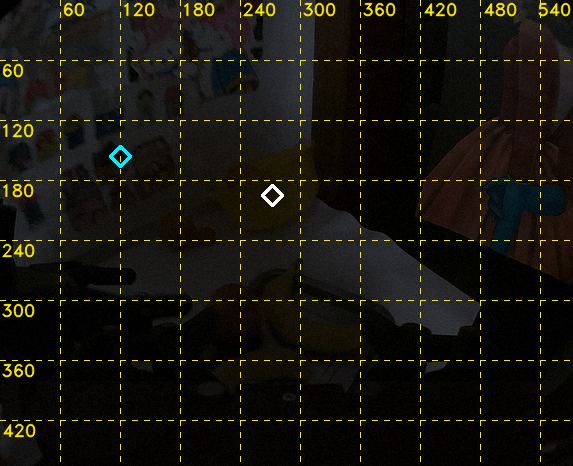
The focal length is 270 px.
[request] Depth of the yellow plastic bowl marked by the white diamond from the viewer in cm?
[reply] 40.5 cm.
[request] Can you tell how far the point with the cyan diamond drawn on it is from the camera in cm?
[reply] 35.8 cm.
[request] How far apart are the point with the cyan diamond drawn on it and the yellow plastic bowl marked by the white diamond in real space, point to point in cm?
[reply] 26.6 cm.
